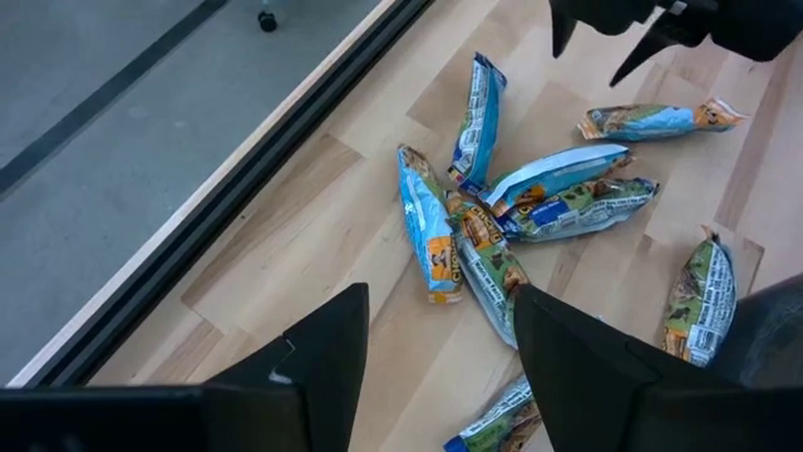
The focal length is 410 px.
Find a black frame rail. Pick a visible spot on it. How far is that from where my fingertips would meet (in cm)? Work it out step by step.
Where the fingertips would meet: at (442, 301), depth ≈ 11.0 cm
Black frame rail: at (104, 332), depth ≈ 26.8 cm
Forward = object depth − fingertip depth = 26.8 − 11.0 = 15.8 cm
Right of the fingertips ≈ -21.0 cm
Down from the fingertips ≈ 4.9 cm
Total distance = √(forward² + right² + down²) = √(15.8² + (-21.0)² + 4.9²) = 26.7 cm
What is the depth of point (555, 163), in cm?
30.5
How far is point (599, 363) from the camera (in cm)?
6.7
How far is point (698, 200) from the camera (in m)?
0.334
